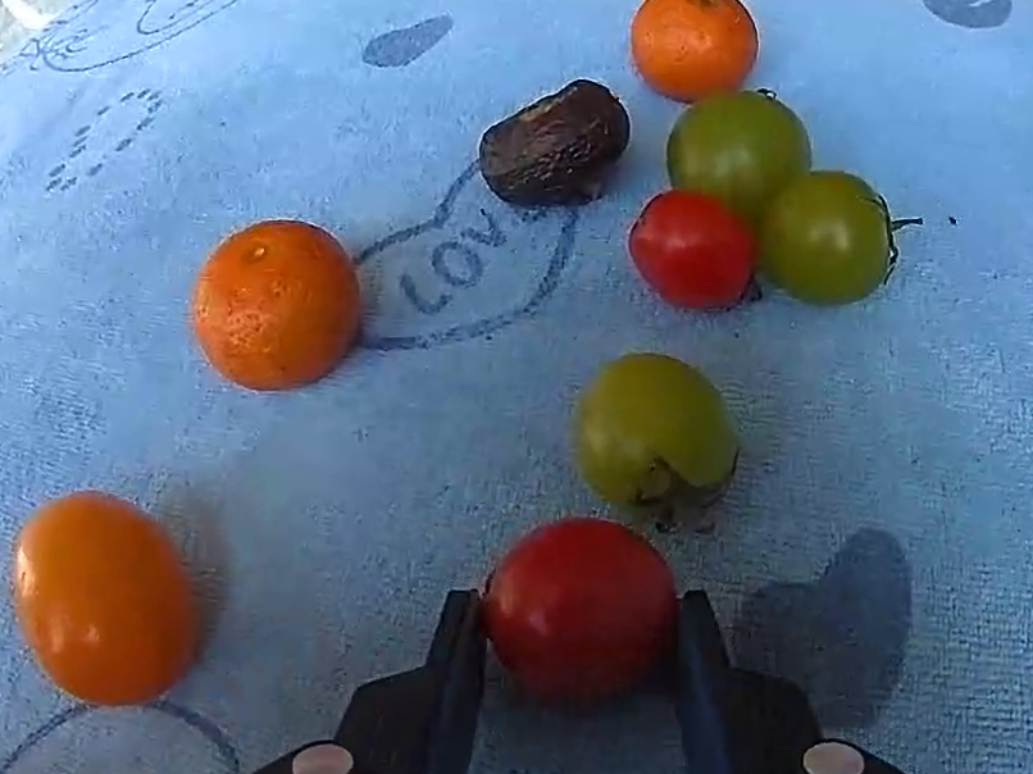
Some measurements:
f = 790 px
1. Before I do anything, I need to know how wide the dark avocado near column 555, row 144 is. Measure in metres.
0.040 metres
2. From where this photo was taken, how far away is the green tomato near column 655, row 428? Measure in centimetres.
13.2 centimetres
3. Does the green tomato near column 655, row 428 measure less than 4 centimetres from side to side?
yes
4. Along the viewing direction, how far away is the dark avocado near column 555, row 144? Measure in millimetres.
183 millimetres
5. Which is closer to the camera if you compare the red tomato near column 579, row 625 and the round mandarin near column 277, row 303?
the red tomato
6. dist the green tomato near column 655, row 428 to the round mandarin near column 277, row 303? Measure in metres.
0.084 metres
